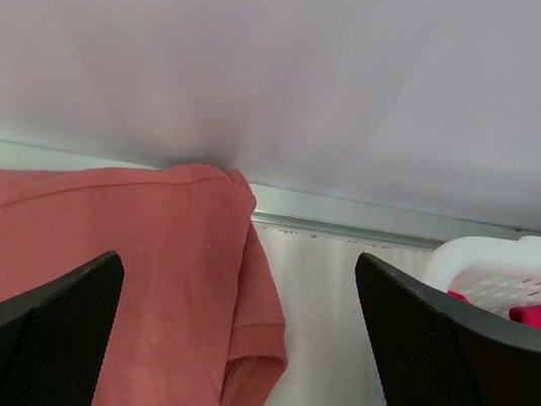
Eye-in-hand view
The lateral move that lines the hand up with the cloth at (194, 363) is 2.6 cm left.
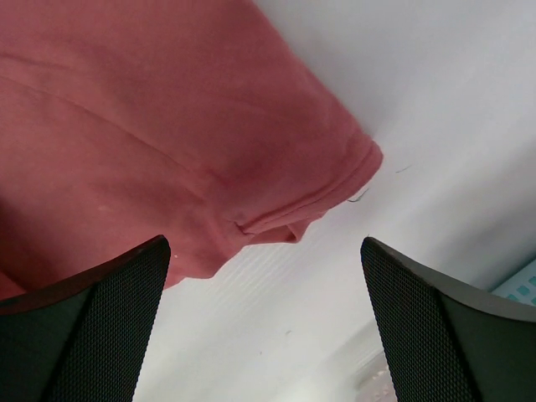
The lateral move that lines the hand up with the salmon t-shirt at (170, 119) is 4.3 cm left.
